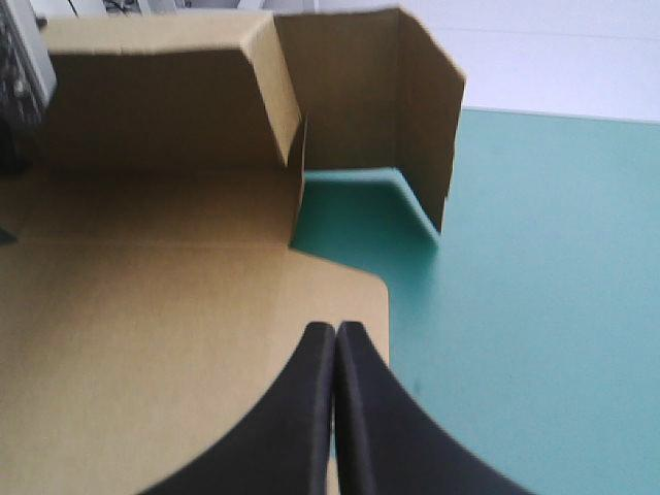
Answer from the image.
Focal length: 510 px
pixel column 559, row 396 camera depth:
394 millimeters.
farther item, pixel column 263, row 34 vs pixel column 371, row 465:
Pixel column 263, row 34.
pixel column 131, row 474 camera distance:
364 millimeters.
depth reading for pixel column 139, row 347:
426 millimeters.
camera-to-pixel column 250, row 276 distance:
469 millimeters.
distance from camera to pixel column 106, row 175:
560 millimeters.
pixel column 131, row 474 / pixel column 139, row 347 distance:
99 millimeters.
